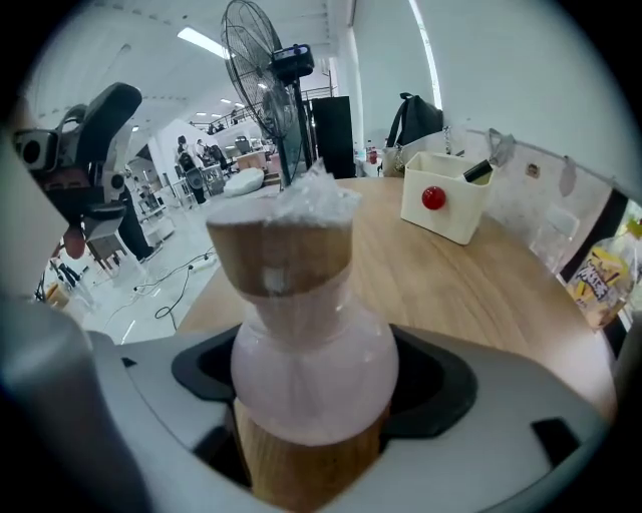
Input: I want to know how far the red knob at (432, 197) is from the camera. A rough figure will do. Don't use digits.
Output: sixteen centimetres
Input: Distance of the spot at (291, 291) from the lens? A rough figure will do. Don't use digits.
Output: seven centimetres
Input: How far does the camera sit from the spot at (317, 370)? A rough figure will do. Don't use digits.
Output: six centimetres
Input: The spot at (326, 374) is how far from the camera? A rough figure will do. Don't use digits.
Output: six centimetres
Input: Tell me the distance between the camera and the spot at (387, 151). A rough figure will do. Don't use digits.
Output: forty-eight centimetres
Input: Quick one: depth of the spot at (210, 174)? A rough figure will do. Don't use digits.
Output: three hundred twenty-seven centimetres
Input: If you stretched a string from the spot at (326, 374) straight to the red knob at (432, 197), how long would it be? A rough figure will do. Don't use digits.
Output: twenty-two centimetres
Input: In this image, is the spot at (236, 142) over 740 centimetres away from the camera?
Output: no
